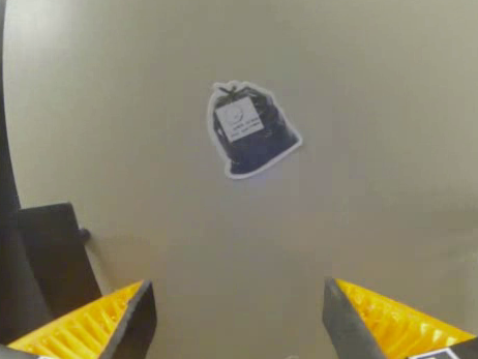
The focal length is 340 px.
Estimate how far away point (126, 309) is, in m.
0.120
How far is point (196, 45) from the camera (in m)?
0.197
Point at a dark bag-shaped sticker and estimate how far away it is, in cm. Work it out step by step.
Position in the image: (254, 133)
Edges: (212, 137), (282, 111)
Size in pixels = √((282 - 212)² + (137 - 111)²) = 75 px
Real size ≈ 4.3 cm
Depth = focal length × real size / size in pixels = 340 × 4.3 / 75 = 19.5 cm
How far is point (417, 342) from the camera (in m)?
0.083
